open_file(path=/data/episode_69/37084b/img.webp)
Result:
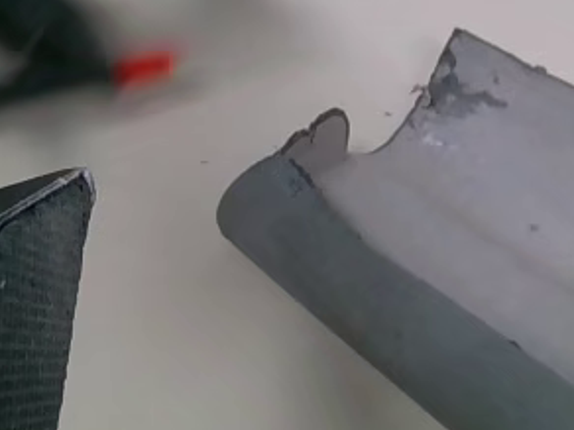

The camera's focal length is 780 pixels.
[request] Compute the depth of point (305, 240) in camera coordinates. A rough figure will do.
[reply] About 0.22m.
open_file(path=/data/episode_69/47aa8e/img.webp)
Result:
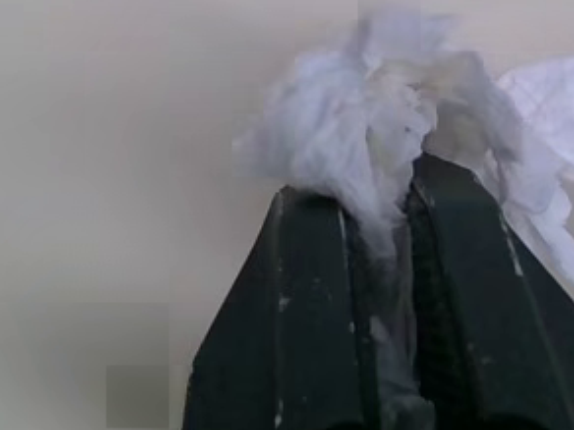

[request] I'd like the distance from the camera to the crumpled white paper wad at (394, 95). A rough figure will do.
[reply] About 0.09m.
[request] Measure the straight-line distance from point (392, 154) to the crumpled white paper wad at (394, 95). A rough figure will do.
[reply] About 0.01m.
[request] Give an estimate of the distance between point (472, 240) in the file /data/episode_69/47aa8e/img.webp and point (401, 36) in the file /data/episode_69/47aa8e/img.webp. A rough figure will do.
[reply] About 0.03m.
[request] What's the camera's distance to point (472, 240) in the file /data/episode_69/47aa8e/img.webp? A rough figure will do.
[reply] About 0.07m.
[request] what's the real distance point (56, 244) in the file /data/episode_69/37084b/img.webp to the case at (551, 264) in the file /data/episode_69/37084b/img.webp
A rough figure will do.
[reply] About 0.19m.
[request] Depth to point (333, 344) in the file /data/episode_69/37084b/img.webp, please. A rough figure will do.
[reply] About 0.22m.
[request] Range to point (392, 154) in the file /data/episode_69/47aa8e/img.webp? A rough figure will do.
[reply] About 0.08m.
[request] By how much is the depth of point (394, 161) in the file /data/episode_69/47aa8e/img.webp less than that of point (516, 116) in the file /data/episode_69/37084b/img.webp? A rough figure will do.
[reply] 0.20m.
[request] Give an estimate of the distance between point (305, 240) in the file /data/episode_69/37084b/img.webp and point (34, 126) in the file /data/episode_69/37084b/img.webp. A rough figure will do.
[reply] About 0.11m.
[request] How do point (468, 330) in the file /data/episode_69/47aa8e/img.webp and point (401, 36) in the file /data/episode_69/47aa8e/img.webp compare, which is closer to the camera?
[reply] Point (468, 330) in the file /data/episode_69/47aa8e/img.webp.
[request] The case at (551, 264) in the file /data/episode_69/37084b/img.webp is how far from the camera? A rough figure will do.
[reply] About 0.24m.
